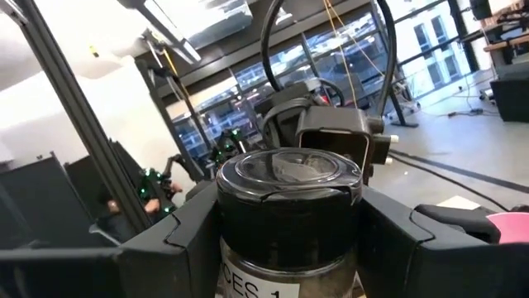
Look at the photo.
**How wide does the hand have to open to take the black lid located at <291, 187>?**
Close to 3.9 centimeters.

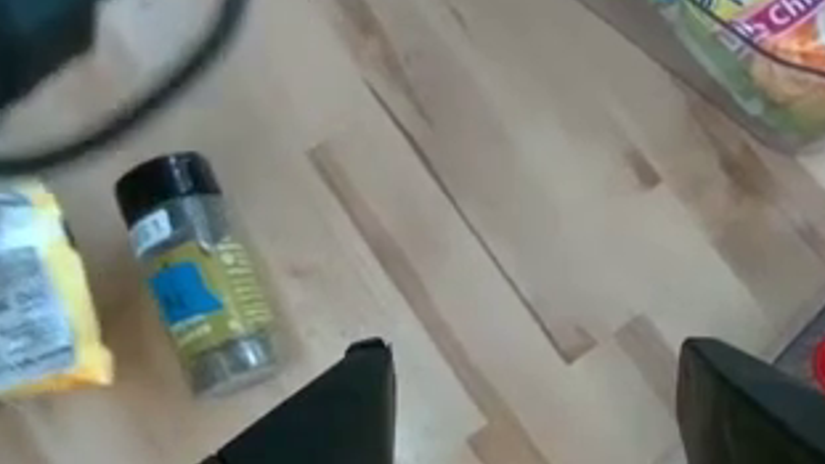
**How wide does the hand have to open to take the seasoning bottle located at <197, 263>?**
Close to 4.3 centimeters.

